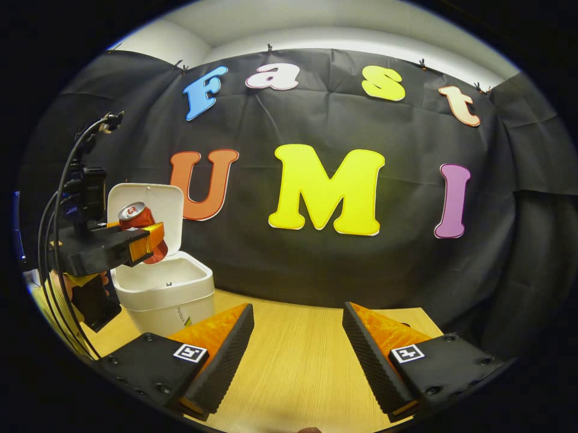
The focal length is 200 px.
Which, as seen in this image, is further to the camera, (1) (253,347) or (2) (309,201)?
(2) (309,201)

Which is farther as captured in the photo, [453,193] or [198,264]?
[453,193]

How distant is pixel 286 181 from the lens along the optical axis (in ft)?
2.08

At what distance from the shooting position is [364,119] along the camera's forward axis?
22.86 inches

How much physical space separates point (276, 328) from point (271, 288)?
7.45 inches

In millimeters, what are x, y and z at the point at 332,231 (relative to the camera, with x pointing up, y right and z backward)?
(-54, 140, -613)

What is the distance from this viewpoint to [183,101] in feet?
2.32

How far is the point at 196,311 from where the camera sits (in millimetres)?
306

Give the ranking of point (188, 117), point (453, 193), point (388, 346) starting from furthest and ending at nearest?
1. point (188, 117)
2. point (453, 193)
3. point (388, 346)

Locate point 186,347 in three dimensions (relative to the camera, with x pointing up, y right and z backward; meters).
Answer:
(-0.074, -0.054, -0.065)

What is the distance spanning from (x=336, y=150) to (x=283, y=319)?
0.68m

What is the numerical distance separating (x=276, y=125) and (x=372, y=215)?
50.2 centimetres

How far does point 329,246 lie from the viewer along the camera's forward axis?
2.022ft

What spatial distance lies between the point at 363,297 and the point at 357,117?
76.6 centimetres

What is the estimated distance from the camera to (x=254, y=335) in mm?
471

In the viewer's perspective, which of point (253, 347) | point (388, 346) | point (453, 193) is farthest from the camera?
point (453, 193)

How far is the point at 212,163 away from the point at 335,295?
28.85 inches

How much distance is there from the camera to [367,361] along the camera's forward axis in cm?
7.1

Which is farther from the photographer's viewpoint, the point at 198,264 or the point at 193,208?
the point at 193,208

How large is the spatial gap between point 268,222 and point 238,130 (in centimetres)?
42.4

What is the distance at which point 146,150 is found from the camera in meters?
0.75

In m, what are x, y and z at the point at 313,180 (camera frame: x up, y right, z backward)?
(0.136, 0.079, -0.616)

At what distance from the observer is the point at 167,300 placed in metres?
0.26
